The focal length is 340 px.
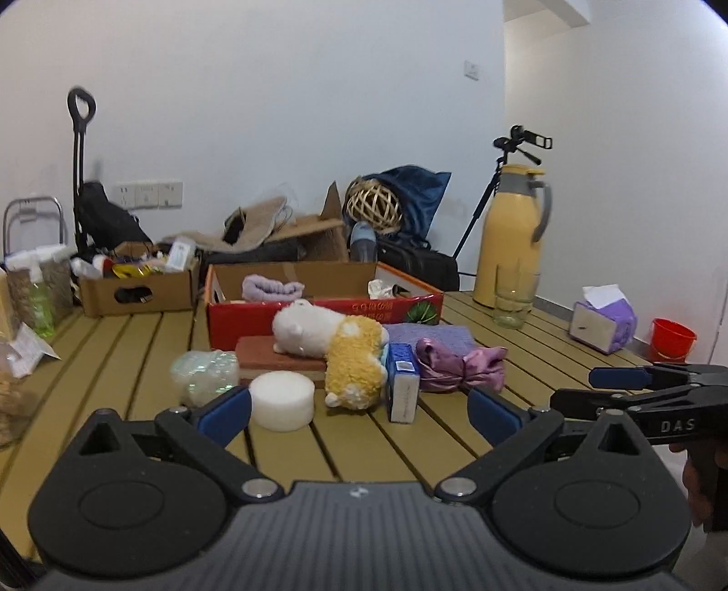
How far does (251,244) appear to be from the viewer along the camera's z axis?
69.3 cm

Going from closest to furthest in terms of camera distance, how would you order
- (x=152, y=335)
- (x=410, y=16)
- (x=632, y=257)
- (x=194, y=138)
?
(x=152, y=335)
(x=194, y=138)
(x=410, y=16)
(x=632, y=257)

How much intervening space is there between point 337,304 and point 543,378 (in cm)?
29.3

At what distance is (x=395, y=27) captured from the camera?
105.4 cm

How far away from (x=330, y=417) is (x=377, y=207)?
0.913 meters

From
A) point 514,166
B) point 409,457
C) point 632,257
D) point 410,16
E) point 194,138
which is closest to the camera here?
point 409,457

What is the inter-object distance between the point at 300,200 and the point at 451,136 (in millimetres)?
724

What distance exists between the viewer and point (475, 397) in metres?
0.128

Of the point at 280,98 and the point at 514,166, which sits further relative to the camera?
the point at 280,98

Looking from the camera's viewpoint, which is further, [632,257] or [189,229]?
[632,257]

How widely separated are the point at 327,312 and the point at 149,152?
3.291 feet

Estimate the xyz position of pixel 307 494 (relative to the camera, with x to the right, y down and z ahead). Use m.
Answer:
(-0.010, 0.036, 0.057)

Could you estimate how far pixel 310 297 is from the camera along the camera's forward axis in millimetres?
650

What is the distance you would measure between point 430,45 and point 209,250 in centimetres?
127.9

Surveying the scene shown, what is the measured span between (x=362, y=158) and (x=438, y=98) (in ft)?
1.533

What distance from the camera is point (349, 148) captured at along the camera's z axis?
116.3 cm

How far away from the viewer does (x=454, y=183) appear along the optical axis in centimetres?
138.2

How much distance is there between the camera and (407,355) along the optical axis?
335mm

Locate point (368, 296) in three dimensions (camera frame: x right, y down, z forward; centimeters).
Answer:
(1.6, -2.1, 69.2)

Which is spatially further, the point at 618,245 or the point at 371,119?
the point at 618,245

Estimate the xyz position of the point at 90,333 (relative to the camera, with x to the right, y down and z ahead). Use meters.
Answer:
(-0.419, 0.042, 0.403)

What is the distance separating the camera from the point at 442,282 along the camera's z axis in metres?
1.014

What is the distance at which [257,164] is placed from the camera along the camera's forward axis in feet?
3.463
